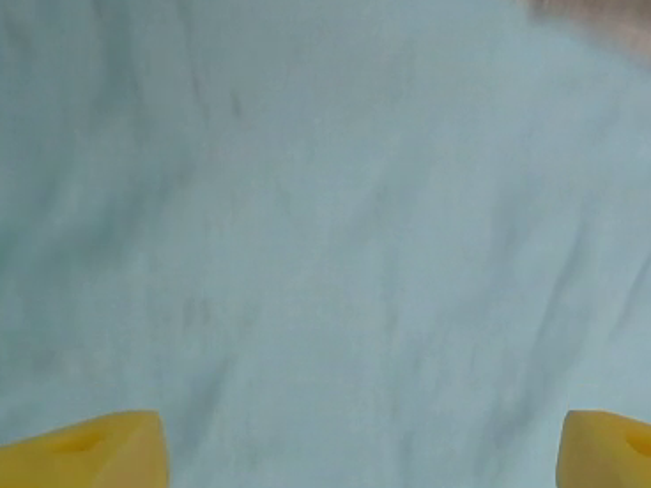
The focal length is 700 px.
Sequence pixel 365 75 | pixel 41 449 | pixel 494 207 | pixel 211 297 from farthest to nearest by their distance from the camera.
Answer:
pixel 494 207 → pixel 365 75 → pixel 211 297 → pixel 41 449

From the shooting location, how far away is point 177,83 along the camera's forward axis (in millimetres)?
200

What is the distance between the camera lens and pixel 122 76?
0.193 metres

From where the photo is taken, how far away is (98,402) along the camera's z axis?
7.40 inches

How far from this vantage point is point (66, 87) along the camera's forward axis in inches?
7.33

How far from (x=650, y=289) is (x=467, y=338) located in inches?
3.85

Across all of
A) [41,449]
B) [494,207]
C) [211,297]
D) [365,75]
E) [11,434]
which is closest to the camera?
[41,449]

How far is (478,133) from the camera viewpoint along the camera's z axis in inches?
9.80

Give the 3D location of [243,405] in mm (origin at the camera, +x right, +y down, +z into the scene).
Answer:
(-24, 46, 206)

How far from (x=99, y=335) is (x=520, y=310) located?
0.147m

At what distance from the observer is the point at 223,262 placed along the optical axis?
205mm

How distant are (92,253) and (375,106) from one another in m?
0.102

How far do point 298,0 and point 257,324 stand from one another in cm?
10.3

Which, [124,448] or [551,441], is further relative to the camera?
[551,441]

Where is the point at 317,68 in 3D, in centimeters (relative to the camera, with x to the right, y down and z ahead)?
(-0.2, -5.7, 22.1)

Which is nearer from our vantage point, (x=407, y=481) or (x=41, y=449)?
(x=41, y=449)

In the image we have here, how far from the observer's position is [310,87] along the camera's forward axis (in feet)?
0.720

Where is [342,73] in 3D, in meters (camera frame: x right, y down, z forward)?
(0.006, -0.056, 0.225)

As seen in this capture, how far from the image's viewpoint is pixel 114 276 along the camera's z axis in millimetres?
191

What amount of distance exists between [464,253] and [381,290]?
3.6 centimetres

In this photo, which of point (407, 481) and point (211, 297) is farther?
point (407, 481)

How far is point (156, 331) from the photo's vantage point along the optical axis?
195 mm

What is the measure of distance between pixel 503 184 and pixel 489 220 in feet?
0.049
